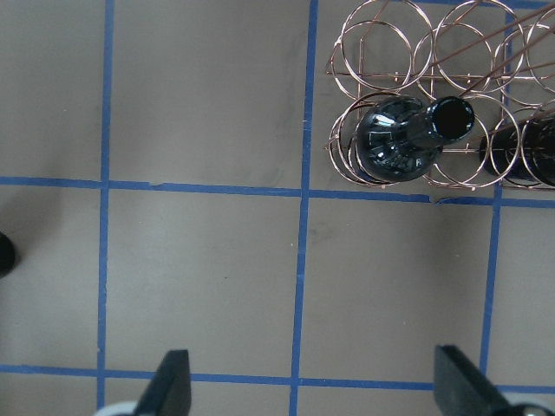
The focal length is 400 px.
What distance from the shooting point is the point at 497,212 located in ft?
1.627

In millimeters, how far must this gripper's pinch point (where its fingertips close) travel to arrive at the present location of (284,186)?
342

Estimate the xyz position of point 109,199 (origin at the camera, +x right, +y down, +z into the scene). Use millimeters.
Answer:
(-212, -7, 491)

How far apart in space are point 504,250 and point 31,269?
58.9cm

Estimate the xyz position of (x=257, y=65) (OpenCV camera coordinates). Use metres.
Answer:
(-0.031, -0.168, 0.481)

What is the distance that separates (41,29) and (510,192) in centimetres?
60.2

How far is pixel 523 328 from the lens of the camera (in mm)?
506

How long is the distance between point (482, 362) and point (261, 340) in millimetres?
283

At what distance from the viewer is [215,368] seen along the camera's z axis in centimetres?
50.7

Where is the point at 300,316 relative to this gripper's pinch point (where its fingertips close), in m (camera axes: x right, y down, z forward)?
(0.011, 0.080, 0.343)

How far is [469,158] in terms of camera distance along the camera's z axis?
490mm

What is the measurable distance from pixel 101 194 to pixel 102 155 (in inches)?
1.87

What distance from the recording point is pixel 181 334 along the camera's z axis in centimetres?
50.3

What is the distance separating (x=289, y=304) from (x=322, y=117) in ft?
0.771

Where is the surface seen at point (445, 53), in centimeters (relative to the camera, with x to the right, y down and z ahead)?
(19.7, -18.5, 48.5)

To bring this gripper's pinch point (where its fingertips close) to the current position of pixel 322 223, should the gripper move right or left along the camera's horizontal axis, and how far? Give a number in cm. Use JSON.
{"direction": "right", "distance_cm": 3.8}

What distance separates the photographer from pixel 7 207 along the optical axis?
0.490m

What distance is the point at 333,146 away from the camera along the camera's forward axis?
48.8cm

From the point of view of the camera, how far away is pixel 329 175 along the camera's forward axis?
19.33 inches

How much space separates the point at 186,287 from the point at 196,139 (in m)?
0.184

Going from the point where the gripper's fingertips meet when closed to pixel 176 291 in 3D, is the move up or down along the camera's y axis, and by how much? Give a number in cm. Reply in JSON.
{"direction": "down", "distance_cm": 4.8}

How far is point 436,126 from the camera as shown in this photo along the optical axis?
0.238m
